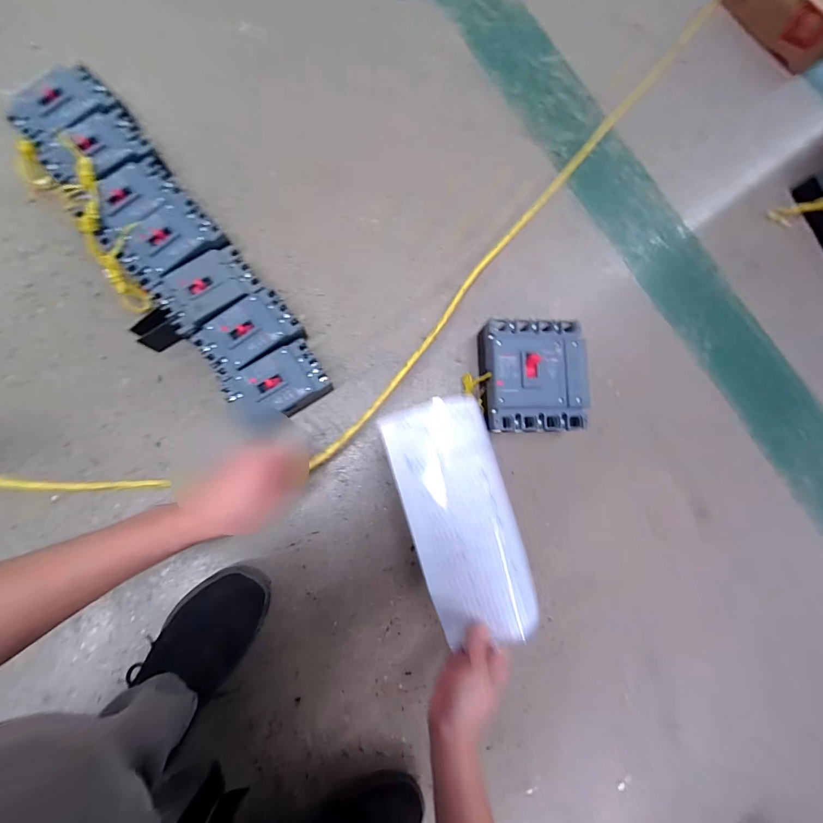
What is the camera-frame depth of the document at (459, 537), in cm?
48.8
